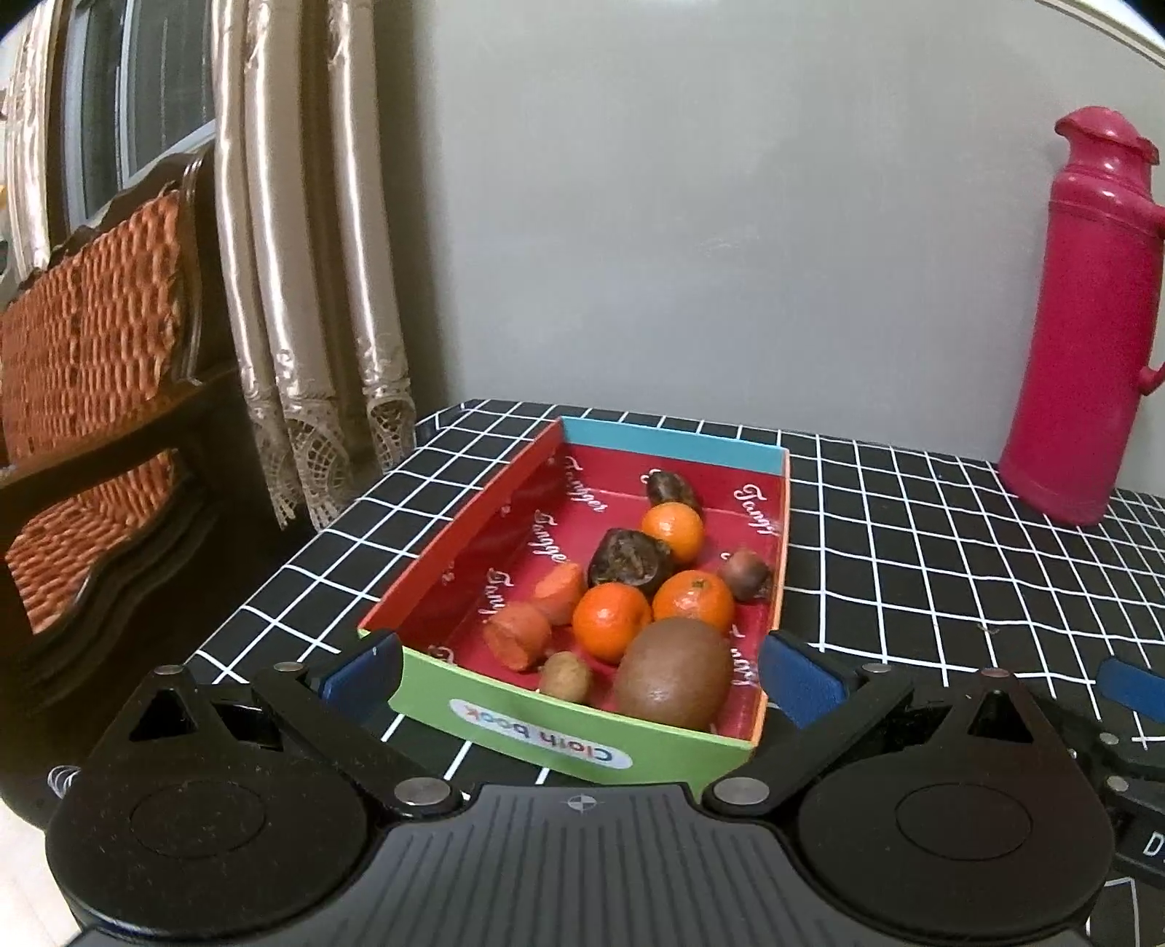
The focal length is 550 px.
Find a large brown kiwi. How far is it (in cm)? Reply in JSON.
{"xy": [673, 675], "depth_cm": 20.9}
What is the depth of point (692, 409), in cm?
56.5
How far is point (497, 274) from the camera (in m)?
0.569
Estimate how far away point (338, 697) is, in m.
0.092
